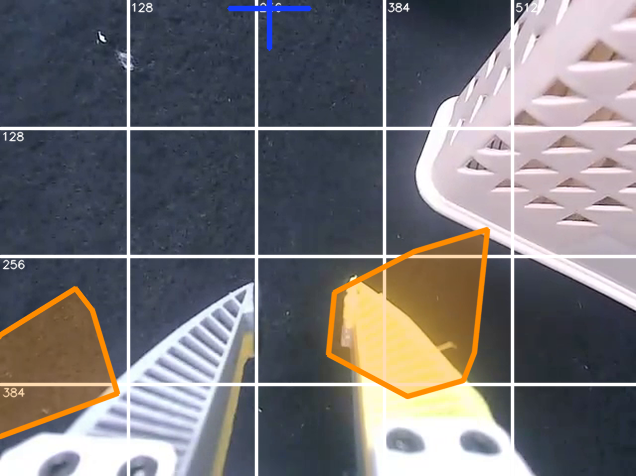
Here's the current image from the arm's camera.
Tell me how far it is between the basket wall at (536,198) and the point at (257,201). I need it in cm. approx. 11.6 centimetres
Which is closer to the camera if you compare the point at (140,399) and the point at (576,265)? the point at (140,399)
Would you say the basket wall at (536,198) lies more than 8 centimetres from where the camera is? yes
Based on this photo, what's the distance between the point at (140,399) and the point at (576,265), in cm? approx. 20.3 centimetres
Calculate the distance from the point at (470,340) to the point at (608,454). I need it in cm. approx. 7.2 centimetres
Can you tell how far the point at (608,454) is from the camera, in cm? approx. 18.5 centimetres
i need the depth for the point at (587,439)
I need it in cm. approx. 18.5 centimetres
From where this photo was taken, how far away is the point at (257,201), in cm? approx. 19.4 centimetres
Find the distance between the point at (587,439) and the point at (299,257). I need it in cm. approx. 14.0 centimetres
